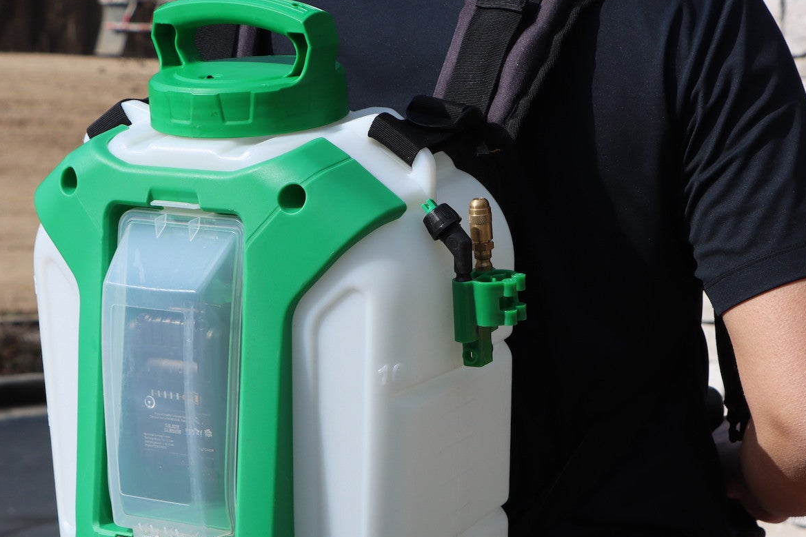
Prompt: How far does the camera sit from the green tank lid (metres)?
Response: It's about 1.48m away.

